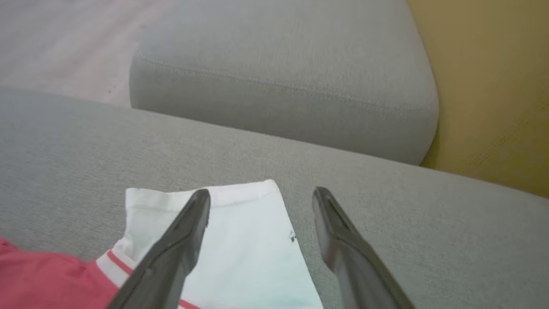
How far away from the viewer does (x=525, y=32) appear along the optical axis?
1.141ft

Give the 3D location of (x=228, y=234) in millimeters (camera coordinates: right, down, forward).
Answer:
(-35, 61, 188)

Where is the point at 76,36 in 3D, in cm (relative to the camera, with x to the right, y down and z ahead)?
(-88.4, -53.1, 110.6)

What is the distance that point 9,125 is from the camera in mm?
252

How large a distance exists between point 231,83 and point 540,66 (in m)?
0.403

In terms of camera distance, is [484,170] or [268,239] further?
[484,170]

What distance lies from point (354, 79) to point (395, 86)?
6.7 cm

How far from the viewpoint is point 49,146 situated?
23.5cm

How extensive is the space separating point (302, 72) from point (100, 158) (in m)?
0.309

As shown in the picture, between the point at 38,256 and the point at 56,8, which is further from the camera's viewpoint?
the point at 56,8

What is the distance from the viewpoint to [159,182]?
0.217 meters

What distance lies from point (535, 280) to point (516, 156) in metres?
0.239

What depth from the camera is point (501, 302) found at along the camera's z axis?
0.183 meters

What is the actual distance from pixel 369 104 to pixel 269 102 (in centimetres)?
15.5

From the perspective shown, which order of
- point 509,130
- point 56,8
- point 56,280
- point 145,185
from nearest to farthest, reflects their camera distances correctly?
point 56,280
point 145,185
point 509,130
point 56,8

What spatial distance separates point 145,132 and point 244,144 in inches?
4.22

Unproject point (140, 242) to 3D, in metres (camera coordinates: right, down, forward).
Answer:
(-0.090, 0.059, 0.160)

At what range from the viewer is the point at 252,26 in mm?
465

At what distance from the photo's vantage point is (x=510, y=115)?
0.362 metres

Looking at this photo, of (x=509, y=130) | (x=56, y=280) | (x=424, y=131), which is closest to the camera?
(x=56, y=280)

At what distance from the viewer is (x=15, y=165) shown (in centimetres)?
21.5

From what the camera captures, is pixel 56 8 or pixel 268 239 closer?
pixel 268 239

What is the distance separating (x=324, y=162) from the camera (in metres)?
0.264
